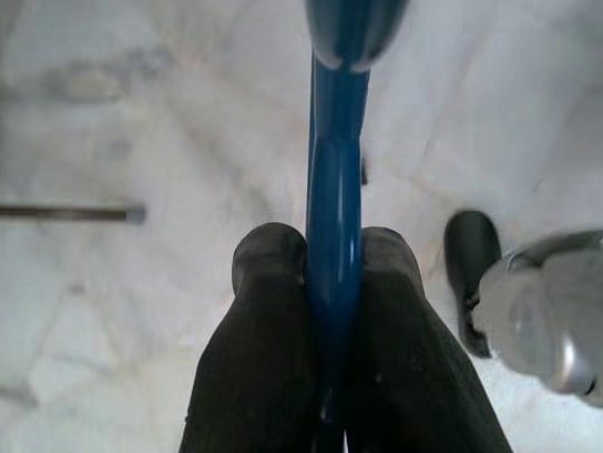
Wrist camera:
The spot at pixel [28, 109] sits 30.2 in from the camera.
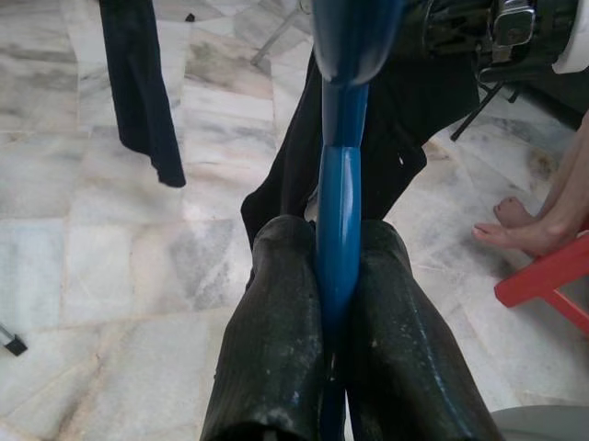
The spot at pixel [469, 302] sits 36.9 in from the camera.
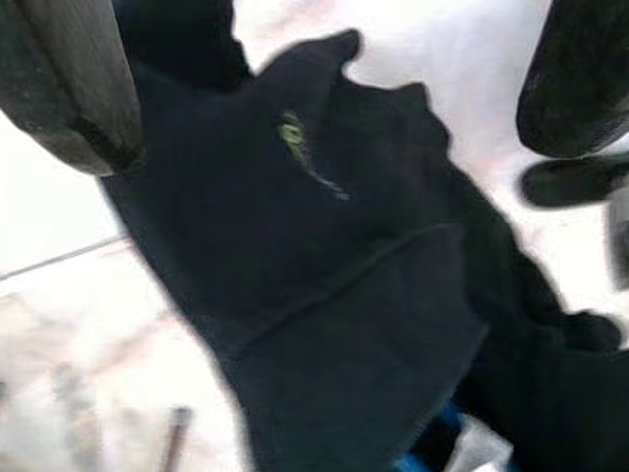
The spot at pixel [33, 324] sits 40.3 in from the camera.
